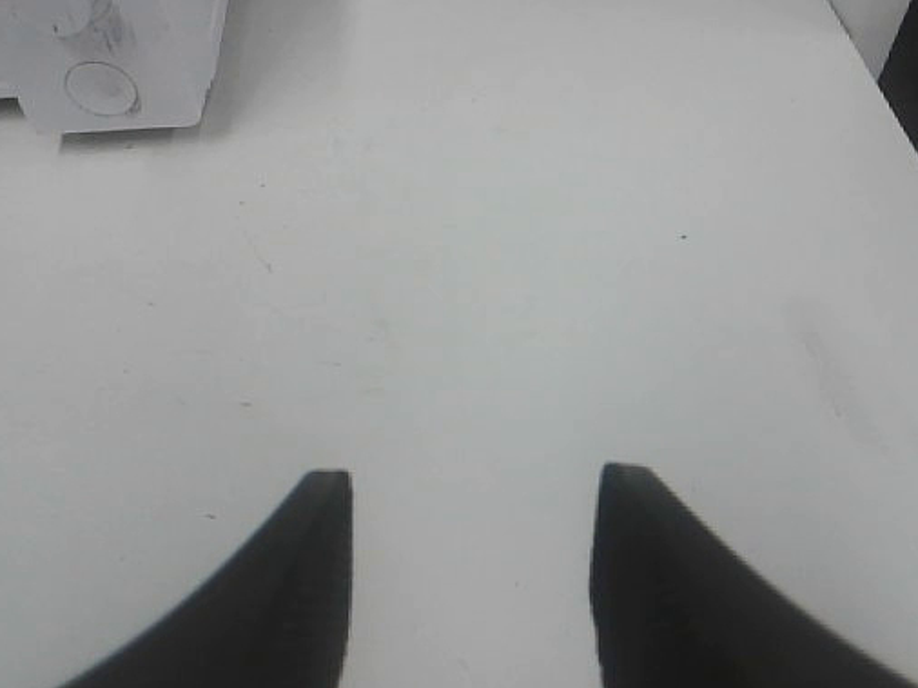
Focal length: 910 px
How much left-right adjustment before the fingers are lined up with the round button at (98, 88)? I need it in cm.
left: 19.1 cm
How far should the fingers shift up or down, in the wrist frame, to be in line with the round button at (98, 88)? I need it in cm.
up: 0.4 cm
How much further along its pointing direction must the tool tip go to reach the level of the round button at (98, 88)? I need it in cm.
39.9 cm
